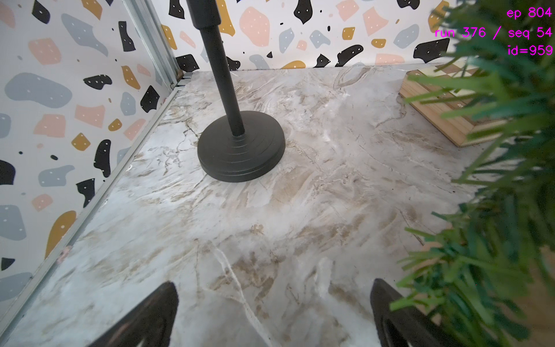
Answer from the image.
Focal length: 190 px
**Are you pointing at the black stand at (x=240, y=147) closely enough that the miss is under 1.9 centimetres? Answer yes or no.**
no

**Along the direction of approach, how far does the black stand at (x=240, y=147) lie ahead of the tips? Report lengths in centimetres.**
17.0 centimetres

